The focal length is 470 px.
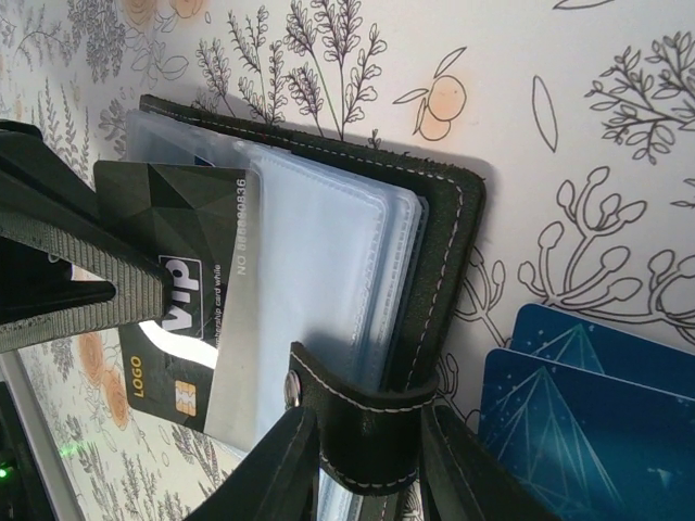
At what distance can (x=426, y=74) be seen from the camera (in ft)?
0.324

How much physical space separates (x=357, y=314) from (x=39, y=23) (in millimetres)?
307

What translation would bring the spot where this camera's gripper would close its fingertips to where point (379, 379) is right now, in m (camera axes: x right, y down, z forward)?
(0.001, -0.009, 0.007)

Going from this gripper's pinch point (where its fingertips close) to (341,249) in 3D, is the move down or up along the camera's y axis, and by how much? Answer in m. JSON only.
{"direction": "up", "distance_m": 0.037}

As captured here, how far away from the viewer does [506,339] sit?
9.0cm

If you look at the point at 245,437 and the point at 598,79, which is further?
the point at 245,437

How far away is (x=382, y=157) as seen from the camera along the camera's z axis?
0.347 feet

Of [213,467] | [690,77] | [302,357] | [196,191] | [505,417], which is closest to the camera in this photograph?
[690,77]

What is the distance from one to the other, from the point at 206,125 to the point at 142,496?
0.612 feet

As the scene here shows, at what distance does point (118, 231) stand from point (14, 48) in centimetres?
28.7

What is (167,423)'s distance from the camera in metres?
0.203

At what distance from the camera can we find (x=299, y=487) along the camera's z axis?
7.6 centimetres

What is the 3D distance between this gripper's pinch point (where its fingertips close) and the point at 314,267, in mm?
40

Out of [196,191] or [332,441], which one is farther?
[196,191]

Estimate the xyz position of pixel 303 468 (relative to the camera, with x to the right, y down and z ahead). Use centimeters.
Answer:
(-0.7, 3.5, 7.9)

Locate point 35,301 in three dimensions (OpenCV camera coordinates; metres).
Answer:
(-0.100, 0.013, 0.152)

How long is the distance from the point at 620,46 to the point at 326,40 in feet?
0.232

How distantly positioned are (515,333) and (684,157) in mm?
40

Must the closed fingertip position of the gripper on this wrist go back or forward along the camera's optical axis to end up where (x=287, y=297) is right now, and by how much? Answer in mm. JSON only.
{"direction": "forward", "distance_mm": 26}

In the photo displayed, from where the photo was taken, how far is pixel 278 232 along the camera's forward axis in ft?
0.399

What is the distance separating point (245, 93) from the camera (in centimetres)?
14.5

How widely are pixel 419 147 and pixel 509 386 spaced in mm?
53

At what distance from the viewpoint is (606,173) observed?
2.97 inches

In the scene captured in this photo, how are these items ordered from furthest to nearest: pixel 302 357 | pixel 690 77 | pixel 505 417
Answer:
pixel 302 357, pixel 505 417, pixel 690 77

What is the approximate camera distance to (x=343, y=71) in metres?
0.116

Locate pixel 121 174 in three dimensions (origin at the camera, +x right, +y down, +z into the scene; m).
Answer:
(-0.065, -0.025, 0.136)

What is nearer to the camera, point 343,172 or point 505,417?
point 505,417
